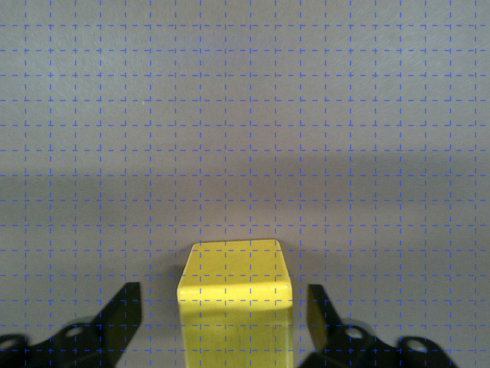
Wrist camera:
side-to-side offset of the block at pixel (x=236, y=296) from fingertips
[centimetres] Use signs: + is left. -0.6
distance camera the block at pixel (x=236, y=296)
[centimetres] 13.1
